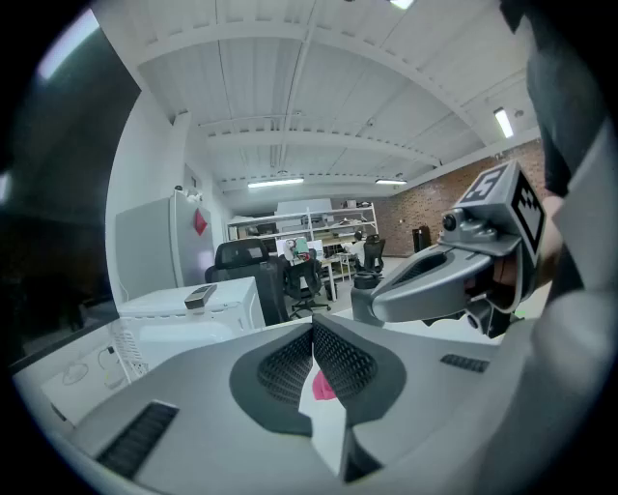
The point at (272, 164) appears at a camera distance of 2.8 meters.
The point at (394, 160) appears at a camera distance of 3.1 meters.
The point at (229, 315) appears at a camera distance of 0.3 meters.
The point at (360, 114) appears at a camera distance of 1.7 meters.
The point at (341, 307) appears at a camera distance of 2.2 meters.
The point at (293, 153) appears at a camera distance of 2.5 meters.
Taking depth into account, the point at (272, 164) and the point at (293, 153) are 0.5 meters apart.
